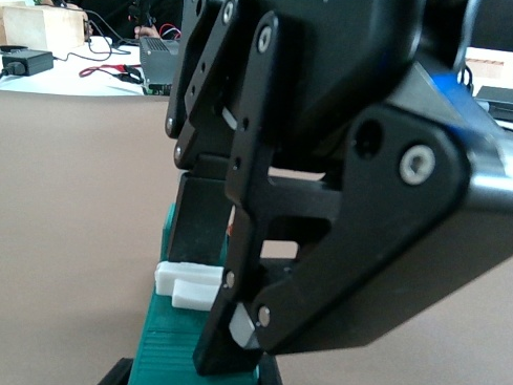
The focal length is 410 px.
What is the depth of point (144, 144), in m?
0.414
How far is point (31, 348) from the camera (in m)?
0.171
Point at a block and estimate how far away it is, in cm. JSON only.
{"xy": [37, 27], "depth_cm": 86.5}
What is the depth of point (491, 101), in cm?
69.3
